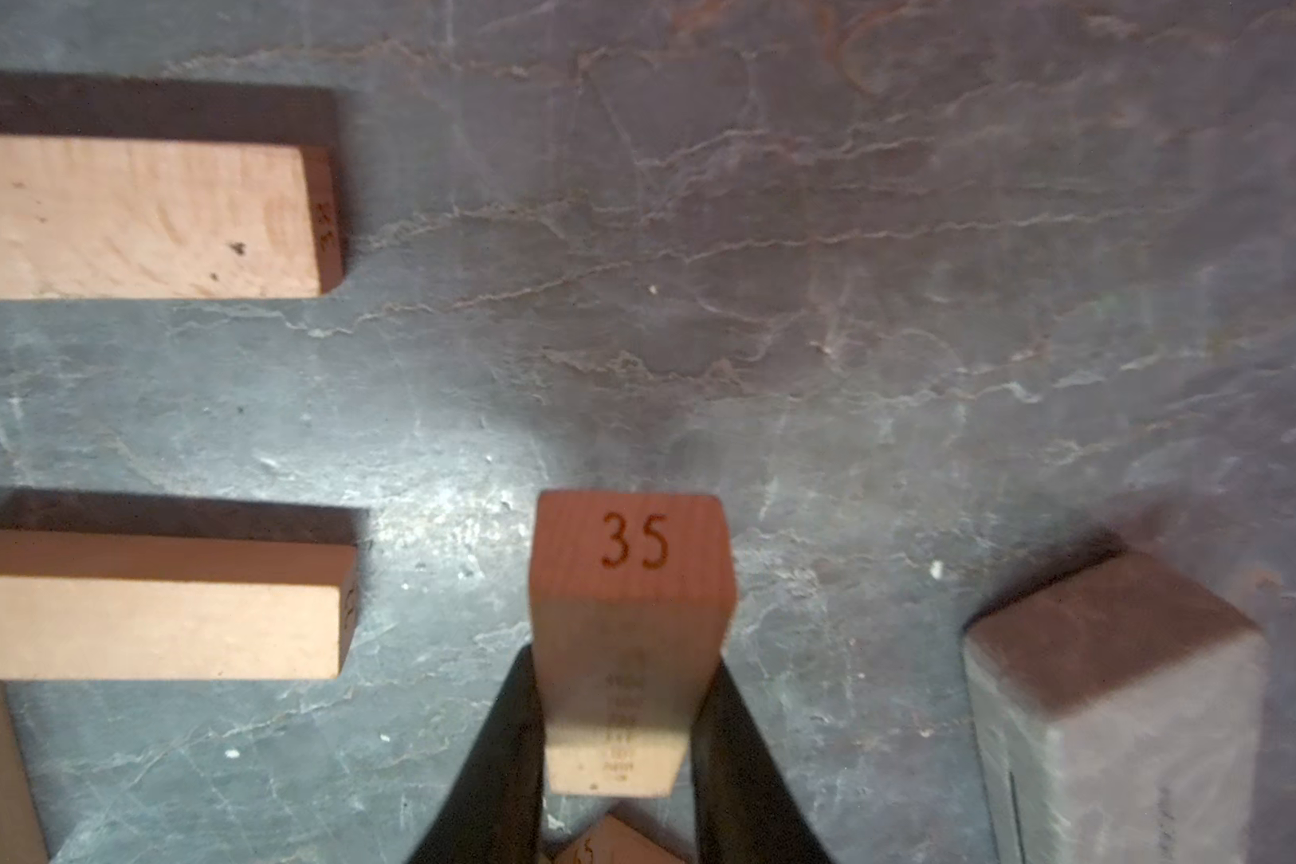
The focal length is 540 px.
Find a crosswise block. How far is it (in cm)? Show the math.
Position in the image: (630, 579)
Edges: (532, 644), (721, 644)
Size in pixels = 721 - 532 = 189 px
Real size ≈ 2.5 cm
Depth = focal length · real size / size in pixels = 540 · 2.5 / 189 = 7.1 cm
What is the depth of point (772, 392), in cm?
13.6
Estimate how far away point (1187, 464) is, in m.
0.166
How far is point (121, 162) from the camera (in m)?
0.087
